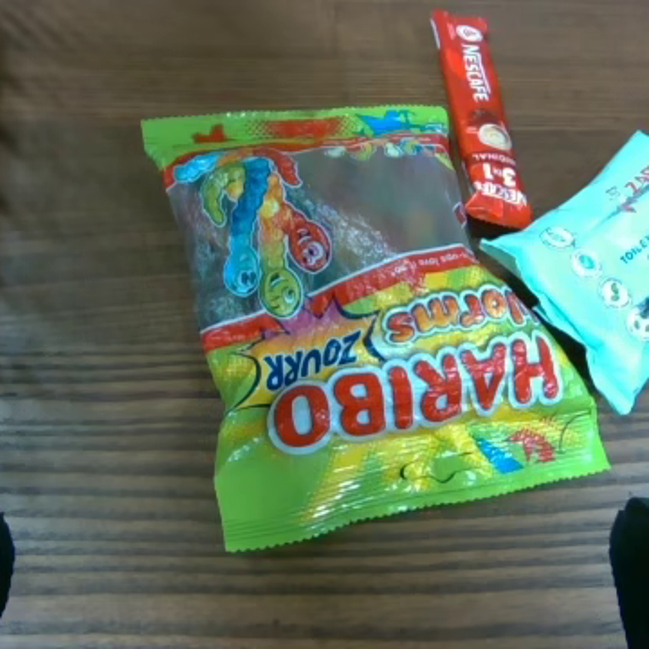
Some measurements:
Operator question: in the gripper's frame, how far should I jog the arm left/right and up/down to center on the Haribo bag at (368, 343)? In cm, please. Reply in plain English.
The alignment correction needed for the Haribo bag at (368, 343) in gripper coordinates is 1.9 centimetres to the right and 2.1 centimetres down.

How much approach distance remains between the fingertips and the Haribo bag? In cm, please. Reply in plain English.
For the fingertips to be even with the Haribo bag, the arm must advance 10.6 centimetres.

